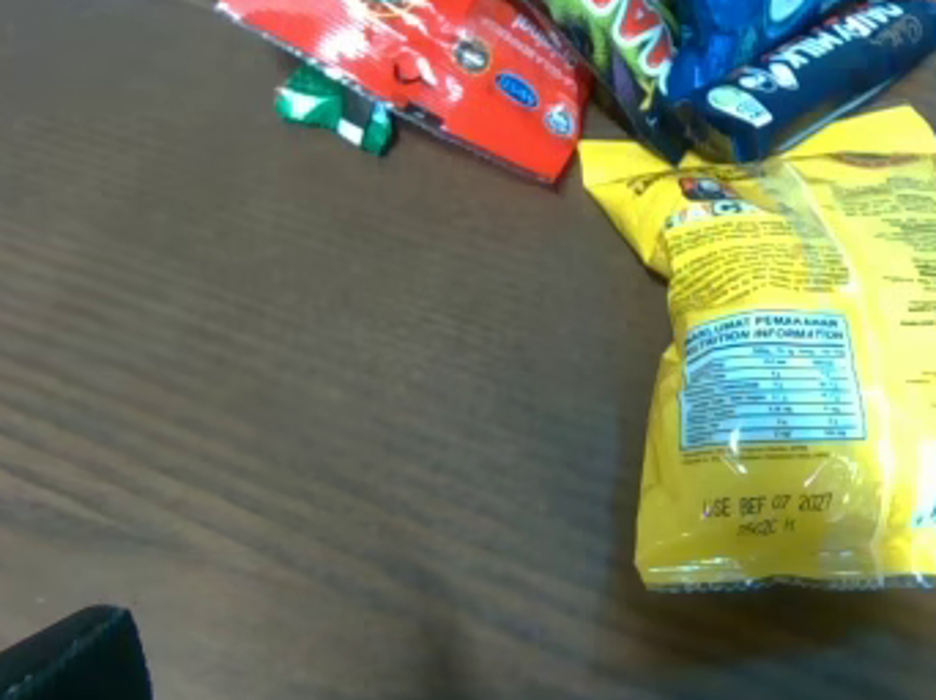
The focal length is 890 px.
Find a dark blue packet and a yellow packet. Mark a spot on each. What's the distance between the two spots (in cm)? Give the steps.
Dark blue packet: pixel (808, 80), depth ≈ 28.2 cm
Yellow packet: pixel (858, 463), depth ≈ 19.2 cm
Difference in the image plane ≈ 11.1 cm
Depth difference = 28.2 − 19.2 = 9.0 cm
Total distance = √(difference in the image plane² + depth difference²) = √(11.1² + 9.0²) = 14.3 cm
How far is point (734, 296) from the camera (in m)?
0.21
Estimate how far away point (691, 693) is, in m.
0.20
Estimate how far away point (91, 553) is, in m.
0.20
